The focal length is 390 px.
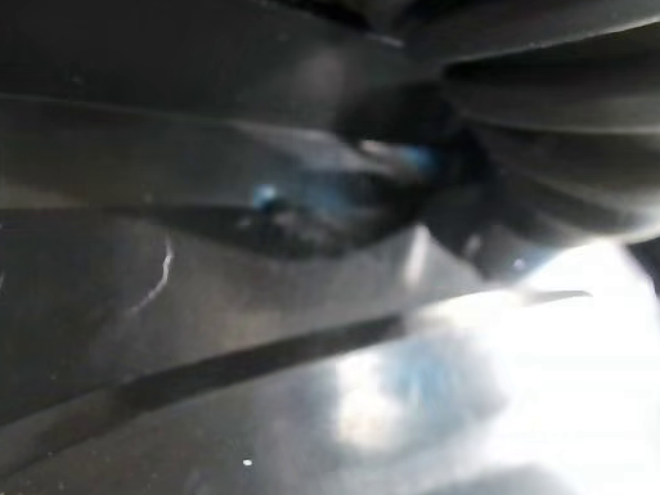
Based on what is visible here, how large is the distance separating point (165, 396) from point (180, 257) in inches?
1.27

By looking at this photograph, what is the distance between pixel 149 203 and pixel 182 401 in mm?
48

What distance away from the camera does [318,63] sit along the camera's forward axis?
100 millimetres

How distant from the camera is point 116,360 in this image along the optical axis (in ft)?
0.280

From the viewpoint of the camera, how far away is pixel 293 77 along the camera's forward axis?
10.4 centimetres

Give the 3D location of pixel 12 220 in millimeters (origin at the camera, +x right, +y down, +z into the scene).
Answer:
(-69, -6, 88)

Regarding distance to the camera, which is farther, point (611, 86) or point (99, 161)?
point (99, 161)

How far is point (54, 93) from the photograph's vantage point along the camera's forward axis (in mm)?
97

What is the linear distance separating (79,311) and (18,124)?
0.047 metres

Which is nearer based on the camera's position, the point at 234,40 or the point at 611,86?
the point at 611,86

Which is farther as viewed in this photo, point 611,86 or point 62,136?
point 62,136

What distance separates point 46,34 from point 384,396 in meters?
0.111

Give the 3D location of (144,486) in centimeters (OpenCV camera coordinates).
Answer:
(-3.7, 4.7, 7.8)

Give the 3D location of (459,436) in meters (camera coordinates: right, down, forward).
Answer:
(0.036, 0.052, 0.105)

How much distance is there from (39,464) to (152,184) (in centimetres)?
6.3

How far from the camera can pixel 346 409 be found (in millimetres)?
96

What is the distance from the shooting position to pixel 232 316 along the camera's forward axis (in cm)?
9.6

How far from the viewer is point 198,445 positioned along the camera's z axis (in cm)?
8.3

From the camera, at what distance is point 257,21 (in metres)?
0.087

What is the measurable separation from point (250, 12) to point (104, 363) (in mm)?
80

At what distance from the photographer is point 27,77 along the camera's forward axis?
91mm
